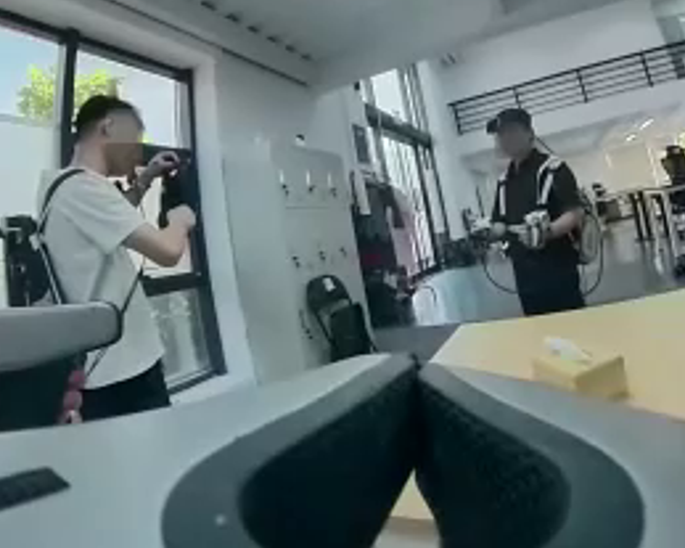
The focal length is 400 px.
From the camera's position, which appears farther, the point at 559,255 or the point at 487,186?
the point at 487,186

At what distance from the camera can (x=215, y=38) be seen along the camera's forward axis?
2404 mm

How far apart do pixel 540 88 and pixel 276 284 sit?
4.615 meters

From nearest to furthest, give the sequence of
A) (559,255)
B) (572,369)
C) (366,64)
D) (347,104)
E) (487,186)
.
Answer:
(572,369), (559,255), (366,64), (347,104), (487,186)

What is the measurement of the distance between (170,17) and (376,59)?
1.707m

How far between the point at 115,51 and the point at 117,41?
98mm

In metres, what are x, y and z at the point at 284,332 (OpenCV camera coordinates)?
(-0.347, 0.349, 2.483)

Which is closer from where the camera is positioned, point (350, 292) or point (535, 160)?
point (535, 160)

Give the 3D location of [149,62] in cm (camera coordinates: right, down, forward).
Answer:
(-137.9, -135.0, 242.5)

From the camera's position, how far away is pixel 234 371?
2.782 meters

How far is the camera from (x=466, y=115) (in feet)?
16.583

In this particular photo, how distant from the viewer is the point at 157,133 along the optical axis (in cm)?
256.2

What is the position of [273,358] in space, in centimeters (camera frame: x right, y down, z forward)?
(-42.4, 52.3, 256.4)

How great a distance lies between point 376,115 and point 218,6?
8.321ft

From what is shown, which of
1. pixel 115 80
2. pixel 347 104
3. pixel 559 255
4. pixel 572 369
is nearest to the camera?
pixel 572 369

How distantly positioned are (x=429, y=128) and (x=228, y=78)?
3.148 meters

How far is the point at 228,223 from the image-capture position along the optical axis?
2.597 meters

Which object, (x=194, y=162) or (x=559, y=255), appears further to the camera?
(x=194, y=162)

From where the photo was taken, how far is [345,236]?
292.9cm

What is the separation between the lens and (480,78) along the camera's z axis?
489.0cm

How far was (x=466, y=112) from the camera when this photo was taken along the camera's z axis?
5.085 m

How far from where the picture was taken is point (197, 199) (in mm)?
2691

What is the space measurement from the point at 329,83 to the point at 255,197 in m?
1.569
